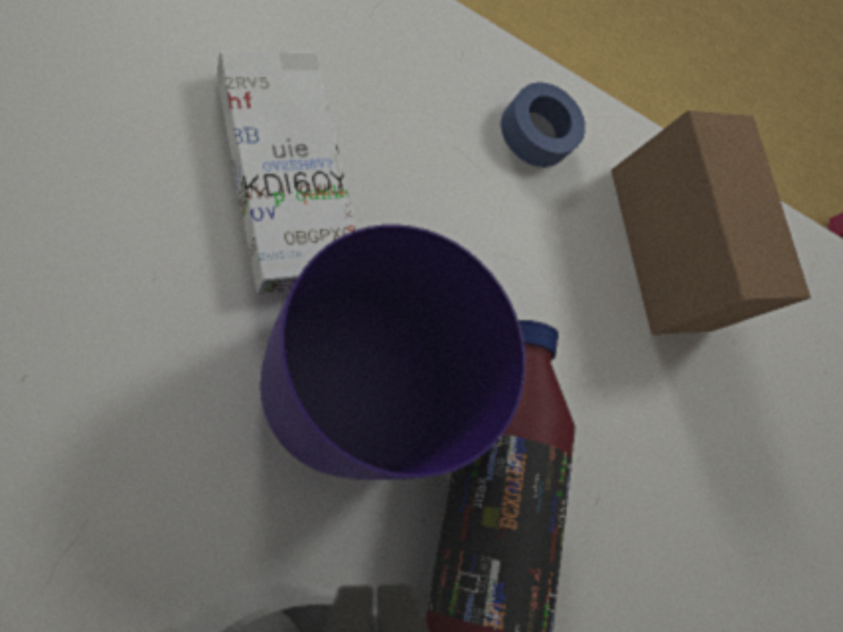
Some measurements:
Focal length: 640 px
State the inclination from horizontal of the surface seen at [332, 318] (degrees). 0°
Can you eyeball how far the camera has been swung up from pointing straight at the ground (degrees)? 28°
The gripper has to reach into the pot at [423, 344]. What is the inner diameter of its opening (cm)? 10.4 centimetres
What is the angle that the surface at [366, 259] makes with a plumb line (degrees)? 2°
